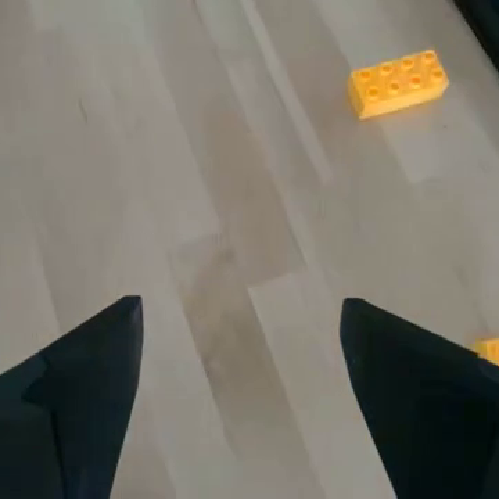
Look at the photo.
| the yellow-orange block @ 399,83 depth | 33.2 centimetres. |
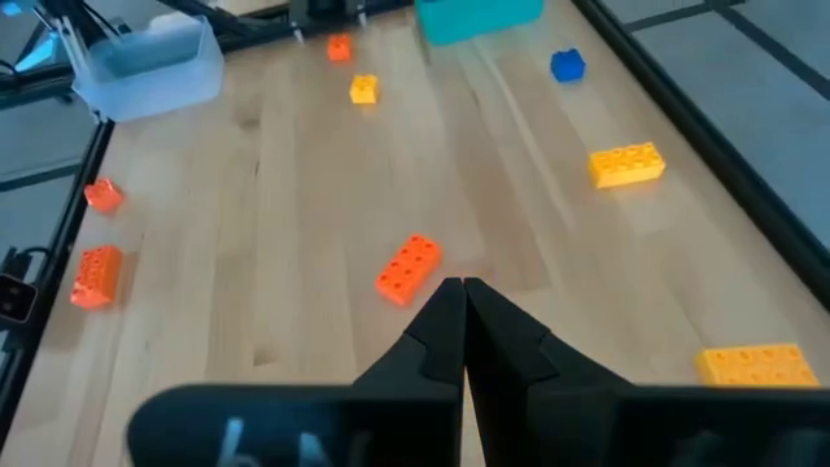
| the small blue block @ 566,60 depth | 52.5 centimetres. |
